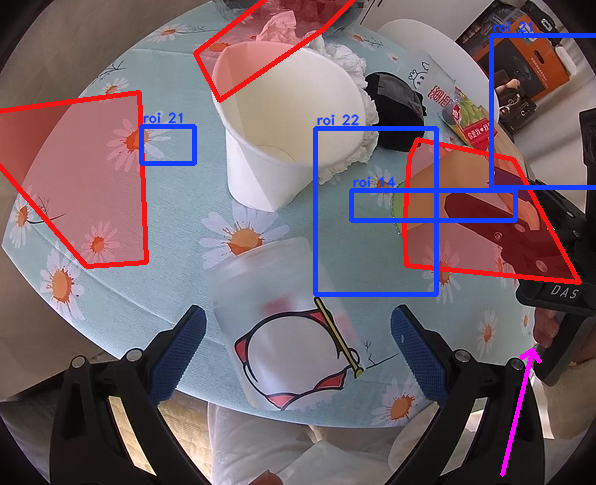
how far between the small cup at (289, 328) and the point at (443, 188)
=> I get 13.1 cm.
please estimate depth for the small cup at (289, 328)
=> Somewhere near 8.5 cm.
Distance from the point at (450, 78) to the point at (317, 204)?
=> Roughly 25.3 cm in a straight line.
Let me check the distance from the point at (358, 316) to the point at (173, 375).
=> They're about 13.1 cm apart.
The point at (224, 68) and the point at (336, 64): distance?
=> Somewhere around 5.4 cm.
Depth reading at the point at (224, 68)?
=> I'd estimate 7.9 cm.
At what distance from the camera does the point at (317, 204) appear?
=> I'd estimate 16.9 cm.
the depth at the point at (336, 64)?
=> The point at (336, 64) sits about 8.8 cm away.
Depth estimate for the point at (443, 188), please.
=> Close to 12.9 cm.
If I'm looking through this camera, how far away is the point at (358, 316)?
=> Its depth is about 16.0 cm.
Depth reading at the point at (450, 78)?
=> Approximately 18.4 cm.
